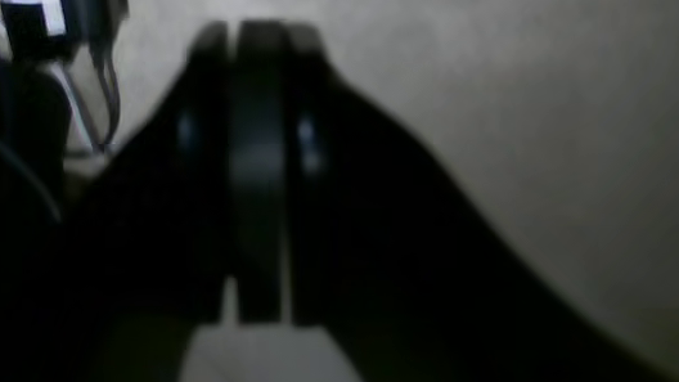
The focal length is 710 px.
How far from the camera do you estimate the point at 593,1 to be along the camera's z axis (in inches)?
10.39

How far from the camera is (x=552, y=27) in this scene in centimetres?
26.8

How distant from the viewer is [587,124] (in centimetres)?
29.5

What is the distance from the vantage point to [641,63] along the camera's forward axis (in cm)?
28.2

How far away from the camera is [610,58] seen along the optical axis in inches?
10.96

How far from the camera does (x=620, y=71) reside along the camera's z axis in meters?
0.28
